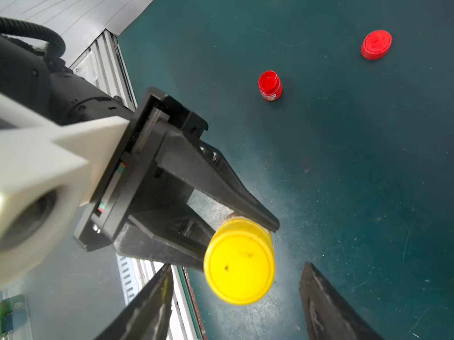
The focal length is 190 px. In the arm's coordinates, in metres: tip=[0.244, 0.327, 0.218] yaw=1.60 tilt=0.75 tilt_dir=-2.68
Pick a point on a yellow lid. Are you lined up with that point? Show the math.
Yellow lid: pixel (240, 256)
Where the gripper would land if lowered vertically: (233, 275)
Offset right in the image ≈ 0.004 m
Offset up in the image ≈ 0.010 m
Image right, in the arm's axes = (cos(yaw), sin(yaw)) = (cos(1.60), sin(1.60)) = (-0.029, 1.000)
Image up, in the arm's axes = (-sin(yaw), cos(yaw)) = (-1.000, -0.029)
Move = offset right × image right + offset up × image up = 0.004 × (-0.029, 1.000) + 0.010 × (-1.000, -0.029) = (-0.010, 0.004) m
Goal = tip + move = (0.244, 0.327) + (-0.010, 0.004) = (0.234, 0.331) m
Distance to move = √((-0.010)² + 0.004²) = 0.011 m
Lined up (within 0.02 m)? 0.011 < 0.02, so yes
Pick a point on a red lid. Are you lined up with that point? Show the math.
Red lid: pixel (376, 45)
Where the gripper would land if lowered vertically: (233, 275)
Offset right in the image ≈ 0.138 m
Offset up in the image ≈ 0.239 m
Image right, in the arm's axes = (cos(yaw), sin(yaw)) = (cos(1.60), sin(1.60)) = (-0.029, 1.000)
Image up, in the arm's axes = (-sin(yaw), cos(yaw)) = (-1.000, -0.029)
Move = offset right × image right + offset up × image up = 0.138 × (-0.029, 1.000) + 0.239 × (-1.000, -0.029) = (-0.243, 0.131) m
Goal = tip + move = (0.244, 0.327) + (-0.243, 0.131) = (0.001, 0.458) m
Distance to move = √((-0.243)² + 0.131²) = 0.276 m
Lined up (within 0.02 m)? 0.276 ≥ 0.02, so no
